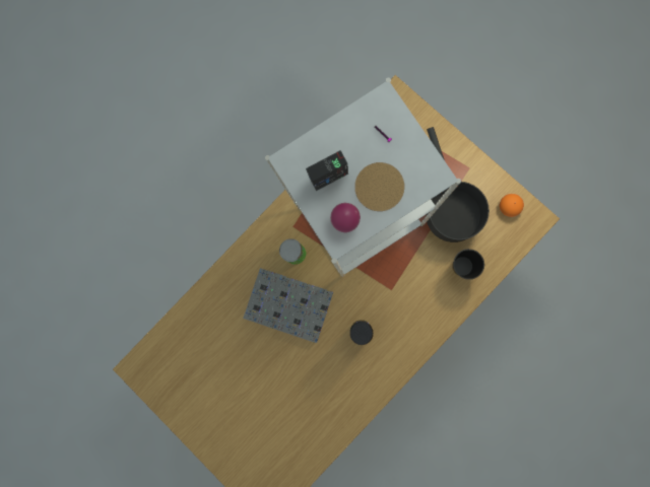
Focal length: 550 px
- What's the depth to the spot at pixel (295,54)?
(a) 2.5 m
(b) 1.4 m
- (a) 2.5 m
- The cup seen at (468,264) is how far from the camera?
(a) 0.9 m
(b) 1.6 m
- (b) 1.6 m
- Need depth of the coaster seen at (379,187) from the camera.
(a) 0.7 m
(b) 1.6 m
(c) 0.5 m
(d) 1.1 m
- (d) 1.1 m
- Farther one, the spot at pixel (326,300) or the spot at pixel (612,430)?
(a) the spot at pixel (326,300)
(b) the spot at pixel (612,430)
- (b) the spot at pixel (612,430)
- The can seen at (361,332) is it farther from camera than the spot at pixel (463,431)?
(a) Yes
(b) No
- (b) No
